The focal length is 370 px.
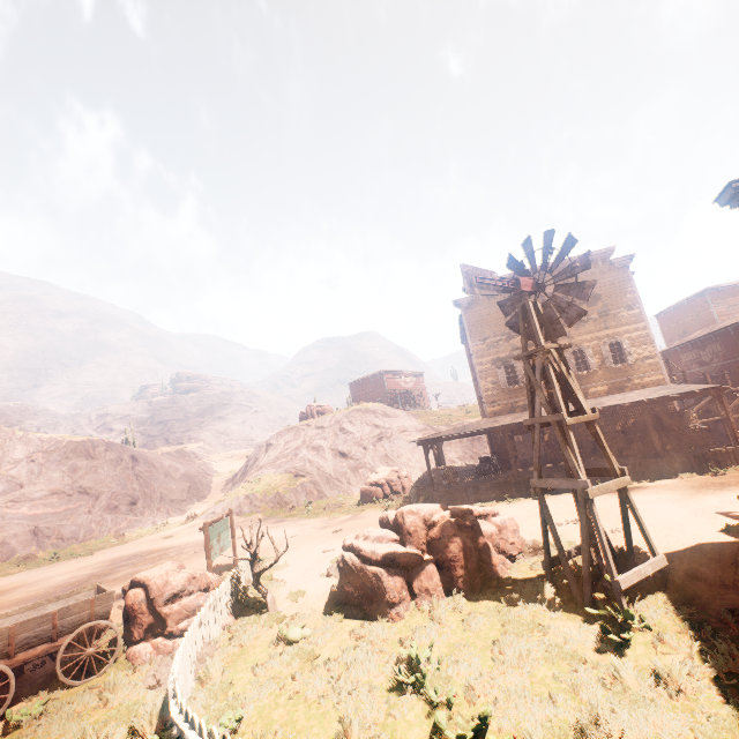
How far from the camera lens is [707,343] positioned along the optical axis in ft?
83.8

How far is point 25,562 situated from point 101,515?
628cm

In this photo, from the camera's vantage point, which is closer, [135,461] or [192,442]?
[135,461]

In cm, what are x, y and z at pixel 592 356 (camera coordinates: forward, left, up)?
(2192, -1326, 79)

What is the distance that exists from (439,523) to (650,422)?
13909 mm

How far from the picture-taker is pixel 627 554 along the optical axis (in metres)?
8.16

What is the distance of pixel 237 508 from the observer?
1172 inches

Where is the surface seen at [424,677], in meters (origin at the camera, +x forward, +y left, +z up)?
(5.71, -0.85, -4.75)

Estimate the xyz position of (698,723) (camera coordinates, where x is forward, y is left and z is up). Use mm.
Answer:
(4609, -4098, -4415)

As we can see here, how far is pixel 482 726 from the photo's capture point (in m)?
4.62

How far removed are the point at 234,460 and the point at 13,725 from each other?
52.1 metres

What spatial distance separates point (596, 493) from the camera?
7426 mm

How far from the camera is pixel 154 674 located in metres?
7.20

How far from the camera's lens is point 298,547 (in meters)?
16.6

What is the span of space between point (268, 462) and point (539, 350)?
34.8m

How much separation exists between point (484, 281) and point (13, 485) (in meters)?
41.3

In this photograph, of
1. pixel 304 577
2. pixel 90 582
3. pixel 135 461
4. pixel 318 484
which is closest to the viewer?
pixel 304 577

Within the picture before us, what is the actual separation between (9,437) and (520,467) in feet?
153

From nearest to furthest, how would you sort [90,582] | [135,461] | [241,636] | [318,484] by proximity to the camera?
[241,636] < [90,582] < [318,484] < [135,461]

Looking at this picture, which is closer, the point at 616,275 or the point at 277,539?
the point at 277,539

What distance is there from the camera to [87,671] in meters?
8.52

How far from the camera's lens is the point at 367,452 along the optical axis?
35.5 metres

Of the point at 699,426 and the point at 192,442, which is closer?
the point at 699,426
